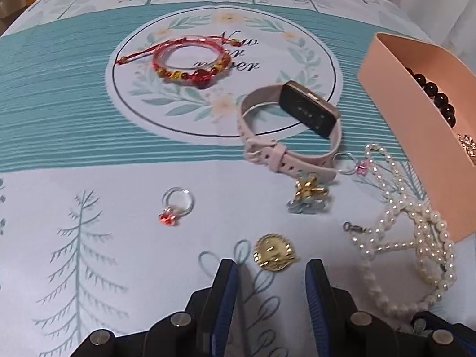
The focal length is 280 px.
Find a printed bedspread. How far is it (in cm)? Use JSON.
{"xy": [55, 143], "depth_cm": 14.4}
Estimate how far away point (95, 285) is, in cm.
11.3
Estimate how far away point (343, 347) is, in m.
0.069
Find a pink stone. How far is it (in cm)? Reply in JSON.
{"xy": [354, 165], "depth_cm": 17.8}
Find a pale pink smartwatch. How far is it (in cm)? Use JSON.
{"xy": [293, 125], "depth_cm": 18.6}
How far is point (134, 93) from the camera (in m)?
0.175
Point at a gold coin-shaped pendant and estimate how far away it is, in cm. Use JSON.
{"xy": [273, 253], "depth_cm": 13.7}
